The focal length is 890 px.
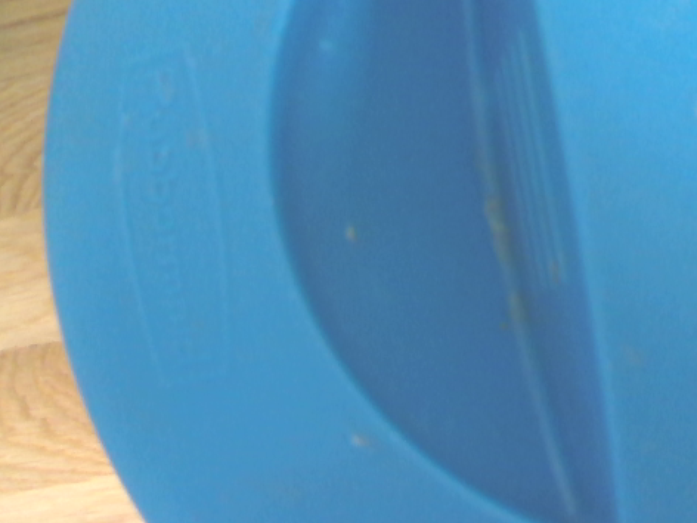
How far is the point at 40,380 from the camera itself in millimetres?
326

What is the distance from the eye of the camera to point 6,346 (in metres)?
0.33

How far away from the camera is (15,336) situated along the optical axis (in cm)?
32.9

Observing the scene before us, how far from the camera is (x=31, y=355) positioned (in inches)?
12.89

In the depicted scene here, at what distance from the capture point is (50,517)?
319 mm

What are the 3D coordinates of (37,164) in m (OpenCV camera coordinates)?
(-0.114, -0.036, 0.337)

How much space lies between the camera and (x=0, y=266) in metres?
0.33

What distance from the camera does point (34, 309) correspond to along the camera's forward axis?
33.0 cm

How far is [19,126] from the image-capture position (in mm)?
339

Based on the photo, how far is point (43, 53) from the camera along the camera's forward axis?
342 millimetres
